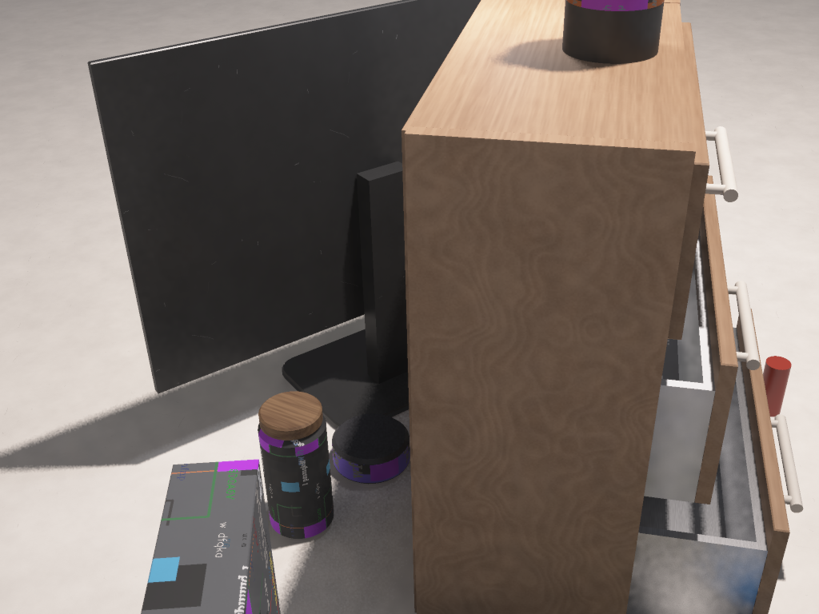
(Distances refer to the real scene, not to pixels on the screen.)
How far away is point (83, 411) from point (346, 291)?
353 millimetres

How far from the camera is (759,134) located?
1.823 metres

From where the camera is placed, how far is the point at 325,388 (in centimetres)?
113.3

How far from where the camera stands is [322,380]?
114.6 cm

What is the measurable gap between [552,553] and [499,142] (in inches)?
14.23

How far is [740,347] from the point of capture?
0.984 metres

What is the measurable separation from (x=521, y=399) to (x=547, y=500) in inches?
3.97

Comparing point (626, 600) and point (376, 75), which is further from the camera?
point (376, 75)

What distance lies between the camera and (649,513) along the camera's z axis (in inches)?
36.74

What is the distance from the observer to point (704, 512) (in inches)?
36.71

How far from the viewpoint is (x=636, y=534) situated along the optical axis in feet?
2.422

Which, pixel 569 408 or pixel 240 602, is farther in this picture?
pixel 569 408

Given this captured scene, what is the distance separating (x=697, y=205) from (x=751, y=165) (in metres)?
1.194

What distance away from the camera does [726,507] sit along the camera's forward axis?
0.920 m

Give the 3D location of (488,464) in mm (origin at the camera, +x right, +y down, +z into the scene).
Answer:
(62, 124, 733)

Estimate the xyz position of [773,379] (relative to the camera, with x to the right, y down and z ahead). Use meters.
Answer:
(0.414, 0.082, 1.057)

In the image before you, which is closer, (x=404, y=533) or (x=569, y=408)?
(x=569, y=408)
